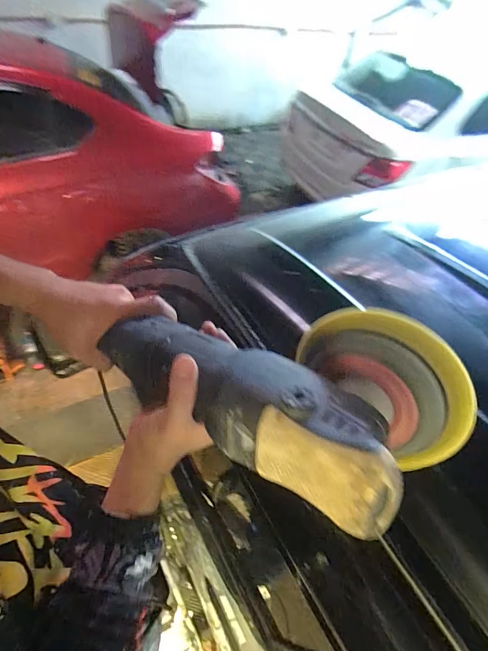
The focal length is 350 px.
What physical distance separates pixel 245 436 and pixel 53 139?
8.040ft

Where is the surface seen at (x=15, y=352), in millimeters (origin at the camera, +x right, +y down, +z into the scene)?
(-1597, 194, 2397)

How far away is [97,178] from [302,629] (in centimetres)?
243.3

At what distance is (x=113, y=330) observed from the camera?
35.2 cm

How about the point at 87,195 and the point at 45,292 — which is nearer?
the point at 45,292

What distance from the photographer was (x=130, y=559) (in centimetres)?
28.3

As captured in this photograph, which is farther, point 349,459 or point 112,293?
point 112,293

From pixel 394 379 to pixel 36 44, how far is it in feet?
9.305

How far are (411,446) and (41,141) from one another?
252.3 cm

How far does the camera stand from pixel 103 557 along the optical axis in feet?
0.920

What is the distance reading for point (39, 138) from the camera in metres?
2.103

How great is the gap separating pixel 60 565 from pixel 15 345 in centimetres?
249.6

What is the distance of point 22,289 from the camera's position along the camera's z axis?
360 millimetres

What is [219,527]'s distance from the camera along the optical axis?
2.337 feet

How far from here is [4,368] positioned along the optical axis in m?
2.391

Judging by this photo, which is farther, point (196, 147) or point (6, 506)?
point (196, 147)

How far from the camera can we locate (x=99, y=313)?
1.189 feet

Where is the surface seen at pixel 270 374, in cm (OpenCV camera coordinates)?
(2.0, 3.8, 26.9)

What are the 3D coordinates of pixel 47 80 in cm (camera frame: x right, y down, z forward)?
(-121.9, -151.1, 224.3)

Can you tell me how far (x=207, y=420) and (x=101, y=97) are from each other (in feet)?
8.654

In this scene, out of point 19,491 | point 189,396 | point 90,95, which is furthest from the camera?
point 90,95

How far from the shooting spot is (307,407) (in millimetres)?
236

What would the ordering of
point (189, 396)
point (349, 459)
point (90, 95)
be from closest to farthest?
point (349, 459), point (189, 396), point (90, 95)
